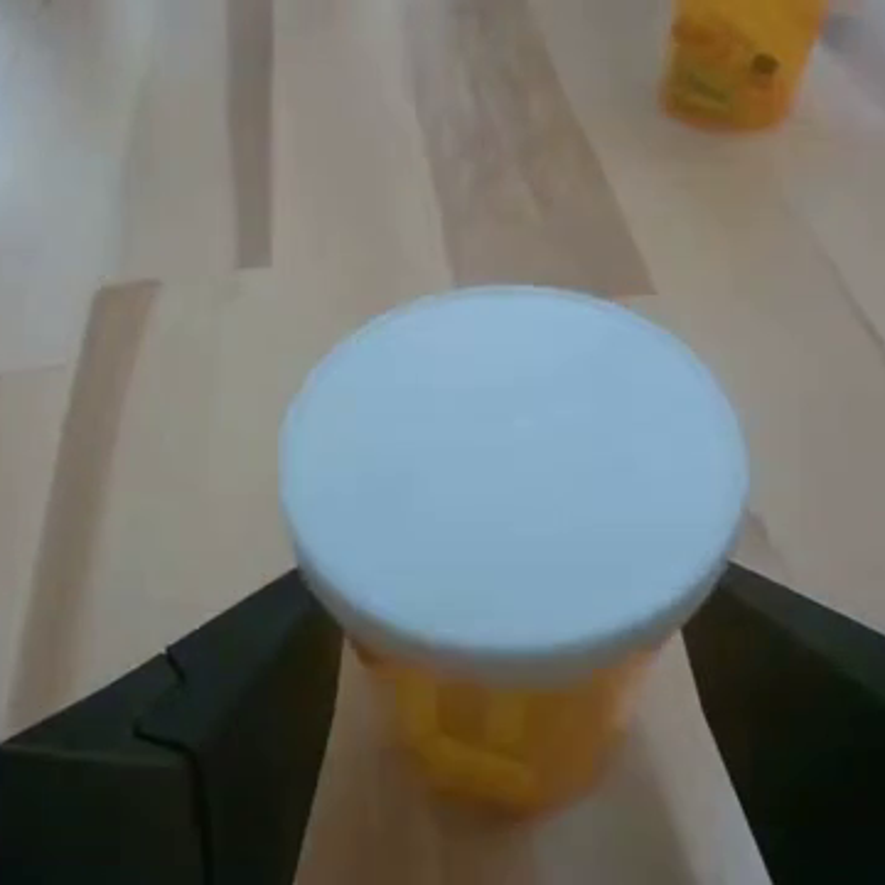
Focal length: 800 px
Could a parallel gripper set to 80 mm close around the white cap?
Yes.
